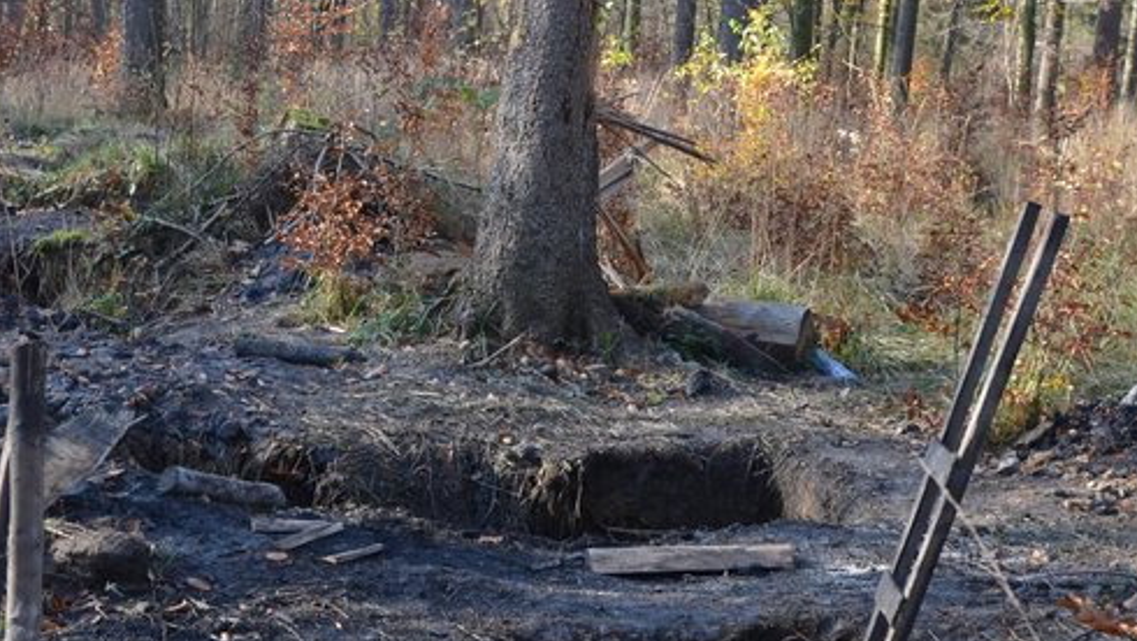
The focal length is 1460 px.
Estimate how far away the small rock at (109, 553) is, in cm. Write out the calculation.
Edges: (51, 557), (155, 557)
Actual span ≈ 29.0 cm
Span in pixels = 155 - 51 = 104 px
Depth = focal length · actual span / span in pixels = 1460 · 29.0 / 104 = 407.1 cm
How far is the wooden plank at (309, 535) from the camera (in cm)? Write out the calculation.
Edges: (274, 548), (344, 524)
Actual span ≈ 23.8 cm
Span in pixels = √((344 - 274)² + (548 - 524)²) = 74 px
Depth = focal length · actual span / span in pixels = 1460 · 23.8 / 74 = 469.6 cm
